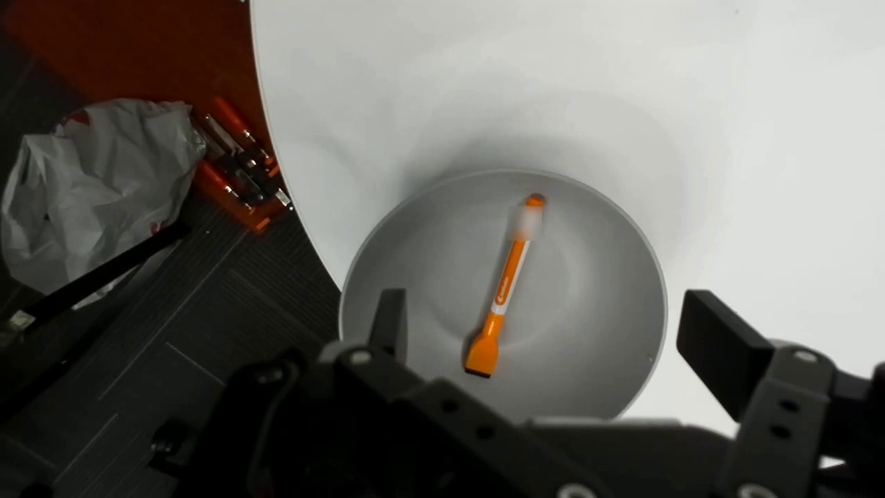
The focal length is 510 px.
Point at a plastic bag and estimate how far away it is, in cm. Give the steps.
Pixel: (102, 173)
Edges: (65, 121), (129, 248)
Size in pixels = √((129 − 65)² + (248 − 121)²) = 142 px
Real size ≈ 24.0 cm
Depth = focal length × real size ÷ size in pixels = 510 × 24.0 ÷ 142 = 86.2 cm
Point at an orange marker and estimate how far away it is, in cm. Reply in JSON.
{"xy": [480, 362], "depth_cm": 32.7}
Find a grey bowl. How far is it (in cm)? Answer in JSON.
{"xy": [582, 334], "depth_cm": 31.9}
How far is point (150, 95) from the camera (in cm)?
100.3
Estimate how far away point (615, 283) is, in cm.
29.6
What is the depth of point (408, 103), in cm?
29.3
